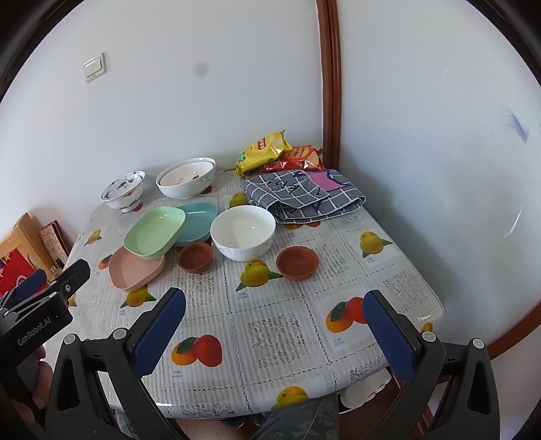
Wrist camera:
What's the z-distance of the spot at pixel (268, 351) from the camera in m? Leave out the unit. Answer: 0.263
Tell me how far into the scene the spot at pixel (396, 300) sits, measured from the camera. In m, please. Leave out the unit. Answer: 0.298
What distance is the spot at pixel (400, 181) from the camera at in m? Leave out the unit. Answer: 0.489
